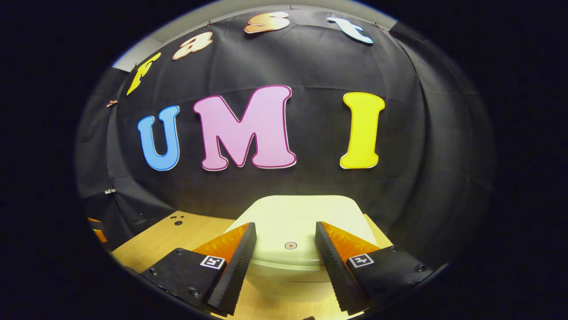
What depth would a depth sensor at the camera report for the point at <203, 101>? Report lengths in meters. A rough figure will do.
0.40 m
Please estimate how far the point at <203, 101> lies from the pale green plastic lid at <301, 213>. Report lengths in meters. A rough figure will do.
0.50 m
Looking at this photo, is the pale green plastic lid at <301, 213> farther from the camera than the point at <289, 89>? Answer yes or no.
no
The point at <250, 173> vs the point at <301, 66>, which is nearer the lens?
the point at <301, 66>
